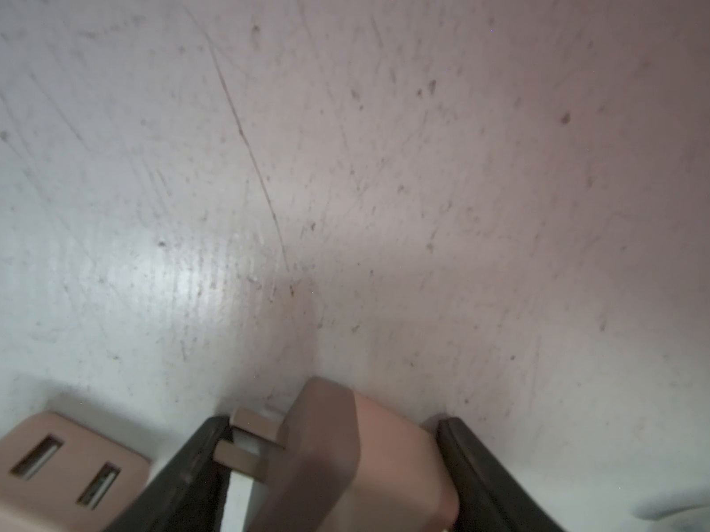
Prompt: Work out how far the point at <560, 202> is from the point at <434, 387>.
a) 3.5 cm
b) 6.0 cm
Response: b

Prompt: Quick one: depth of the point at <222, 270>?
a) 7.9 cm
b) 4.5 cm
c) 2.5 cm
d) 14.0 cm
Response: a

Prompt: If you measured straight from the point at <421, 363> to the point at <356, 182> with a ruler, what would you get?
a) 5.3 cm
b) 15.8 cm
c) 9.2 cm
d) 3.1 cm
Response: a

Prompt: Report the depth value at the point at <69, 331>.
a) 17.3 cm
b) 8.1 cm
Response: b

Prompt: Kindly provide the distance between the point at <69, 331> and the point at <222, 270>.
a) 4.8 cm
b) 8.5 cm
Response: a

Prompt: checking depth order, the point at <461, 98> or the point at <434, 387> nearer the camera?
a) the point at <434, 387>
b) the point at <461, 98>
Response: b

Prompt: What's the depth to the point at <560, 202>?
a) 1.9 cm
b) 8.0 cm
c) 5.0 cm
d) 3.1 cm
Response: b

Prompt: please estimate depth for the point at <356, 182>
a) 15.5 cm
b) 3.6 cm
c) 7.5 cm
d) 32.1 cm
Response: c

